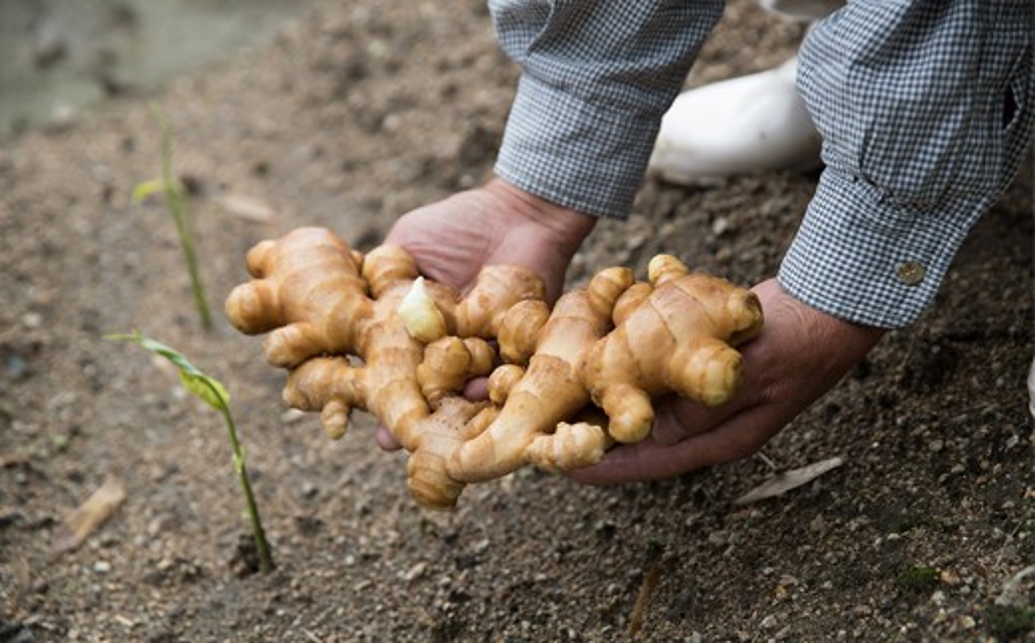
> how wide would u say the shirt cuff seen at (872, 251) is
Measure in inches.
3.9 inches
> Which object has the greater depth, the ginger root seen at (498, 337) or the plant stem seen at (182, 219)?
The plant stem
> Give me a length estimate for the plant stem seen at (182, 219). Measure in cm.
17.7 centimeters
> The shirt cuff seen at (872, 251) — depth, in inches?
42.0 inches
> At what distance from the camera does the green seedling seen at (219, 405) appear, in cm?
120.9 centimeters
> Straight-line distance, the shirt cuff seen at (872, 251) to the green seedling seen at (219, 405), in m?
0.412 meters
